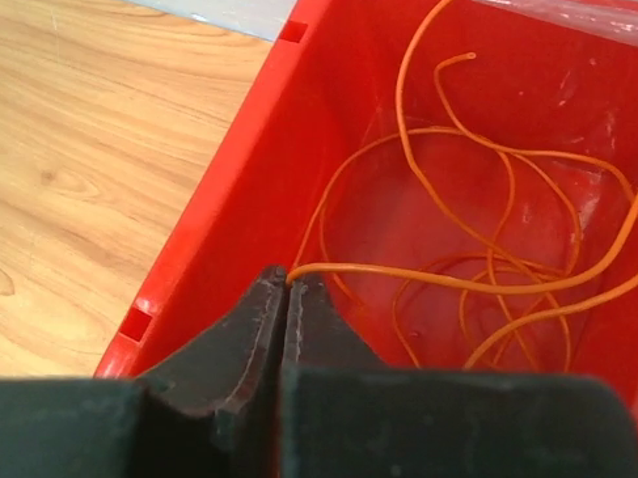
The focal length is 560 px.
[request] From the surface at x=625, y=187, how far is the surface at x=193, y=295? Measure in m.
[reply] roughly 0.137 m
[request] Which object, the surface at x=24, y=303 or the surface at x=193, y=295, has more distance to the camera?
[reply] the surface at x=24, y=303
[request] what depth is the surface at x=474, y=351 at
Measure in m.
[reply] roughly 0.191 m
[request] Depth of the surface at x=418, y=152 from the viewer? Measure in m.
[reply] roughly 0.215 m
